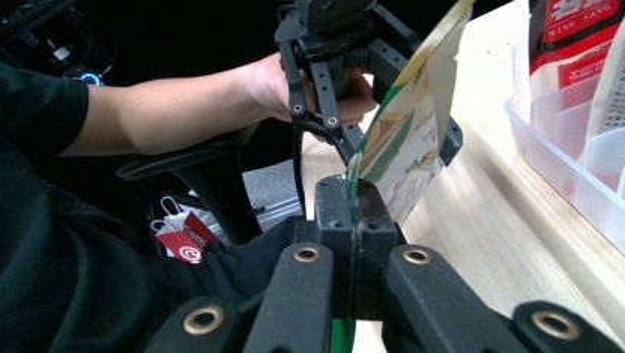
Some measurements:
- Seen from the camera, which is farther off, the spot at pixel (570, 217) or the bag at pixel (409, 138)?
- the spot at pixel (570, 217)
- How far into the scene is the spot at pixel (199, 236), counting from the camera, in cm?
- 126.9cm
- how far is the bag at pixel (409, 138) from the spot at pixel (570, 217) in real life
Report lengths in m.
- 0.175m
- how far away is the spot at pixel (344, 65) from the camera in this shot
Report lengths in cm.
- 22.2cm
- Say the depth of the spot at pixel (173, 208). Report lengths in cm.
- 131.7cm
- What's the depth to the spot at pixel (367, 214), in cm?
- 8.4cm
